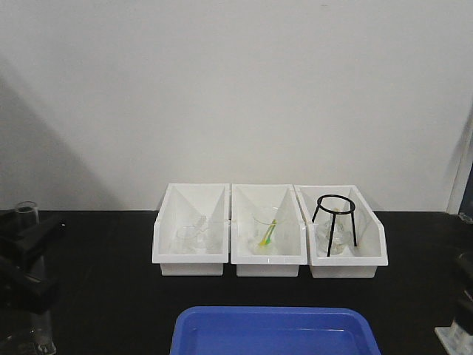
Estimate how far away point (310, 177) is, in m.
0.970
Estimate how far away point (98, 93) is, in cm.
89.3
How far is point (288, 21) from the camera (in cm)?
82.0
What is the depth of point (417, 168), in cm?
96.6
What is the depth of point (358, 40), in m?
0.839
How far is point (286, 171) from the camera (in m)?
0.967
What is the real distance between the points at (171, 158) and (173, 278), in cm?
31.9
